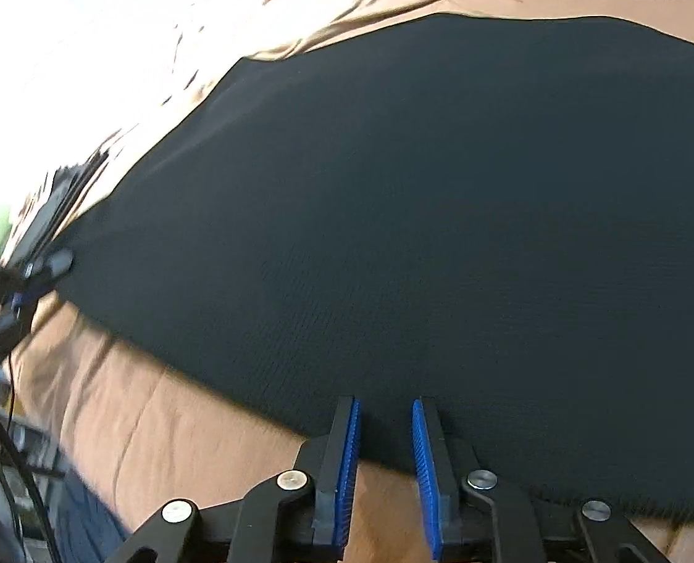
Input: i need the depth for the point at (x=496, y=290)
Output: 12.8 centimeters
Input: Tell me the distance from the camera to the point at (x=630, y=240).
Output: 11.8 centimeters
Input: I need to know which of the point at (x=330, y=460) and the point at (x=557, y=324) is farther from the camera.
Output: the point at (x=557, y=324)
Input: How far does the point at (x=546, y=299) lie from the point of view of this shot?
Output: 11.9 centimeters
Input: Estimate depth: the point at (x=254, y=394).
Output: 14.7 centimeters
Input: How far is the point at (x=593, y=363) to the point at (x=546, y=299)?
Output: 2.7 centimeters
